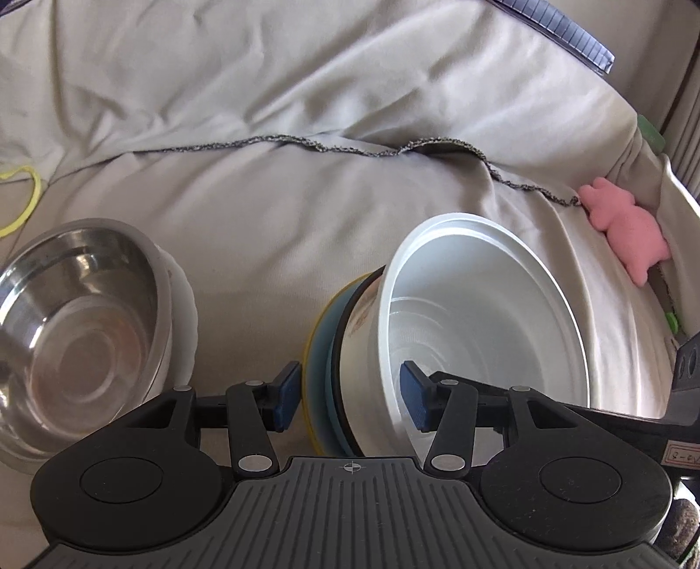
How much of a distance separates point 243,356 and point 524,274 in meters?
0.19

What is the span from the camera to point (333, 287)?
271 mm

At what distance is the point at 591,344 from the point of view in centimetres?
29.2

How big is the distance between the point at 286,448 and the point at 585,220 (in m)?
0.64

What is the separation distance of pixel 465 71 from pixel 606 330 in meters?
0.41

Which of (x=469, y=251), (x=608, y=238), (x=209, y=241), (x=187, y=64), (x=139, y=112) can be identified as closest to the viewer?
(x=469, y=251)

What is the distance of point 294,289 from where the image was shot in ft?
0.86

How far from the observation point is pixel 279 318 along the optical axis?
0.793 ft

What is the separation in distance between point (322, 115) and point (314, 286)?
26.2 cm

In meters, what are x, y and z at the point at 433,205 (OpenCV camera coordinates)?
(0.098, -0.099, 0.379)

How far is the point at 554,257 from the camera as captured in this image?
37.7 centimetres

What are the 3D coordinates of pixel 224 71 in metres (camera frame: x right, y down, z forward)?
(-0.160, -0.271, 0.323)

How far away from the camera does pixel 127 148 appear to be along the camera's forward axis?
1.070 feet

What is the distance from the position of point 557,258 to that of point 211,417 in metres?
0.44

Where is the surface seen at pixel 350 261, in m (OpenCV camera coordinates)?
(-0.002, -0.023, 0.292)

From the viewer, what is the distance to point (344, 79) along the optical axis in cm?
36.3

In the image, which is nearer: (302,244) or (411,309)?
(411,309)

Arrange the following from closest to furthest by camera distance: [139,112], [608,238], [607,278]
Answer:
[139,112] < [607,278] < [608,238]

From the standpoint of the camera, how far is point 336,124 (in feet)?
1.35

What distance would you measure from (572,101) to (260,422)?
0.67m

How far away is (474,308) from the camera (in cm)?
17.3

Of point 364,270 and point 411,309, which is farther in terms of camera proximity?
point 364,270

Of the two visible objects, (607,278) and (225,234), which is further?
(607,278)
